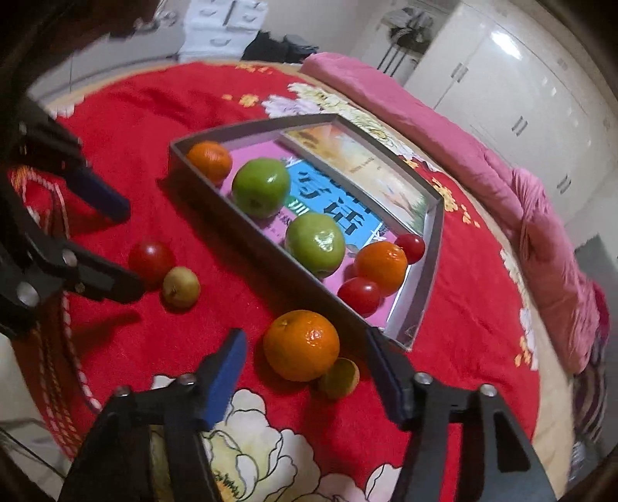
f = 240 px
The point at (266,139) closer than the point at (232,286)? nope
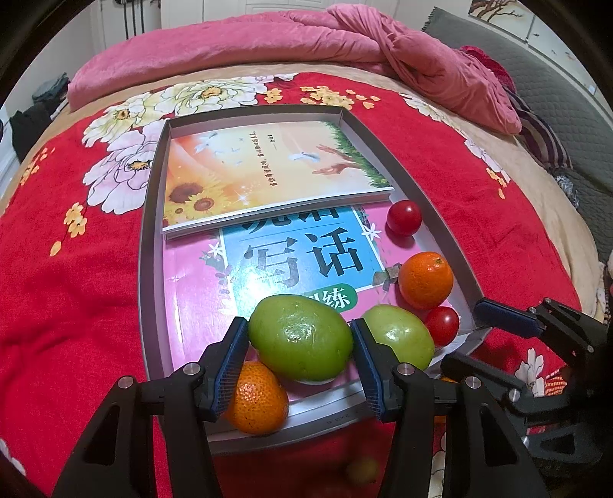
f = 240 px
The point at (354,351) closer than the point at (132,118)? yep
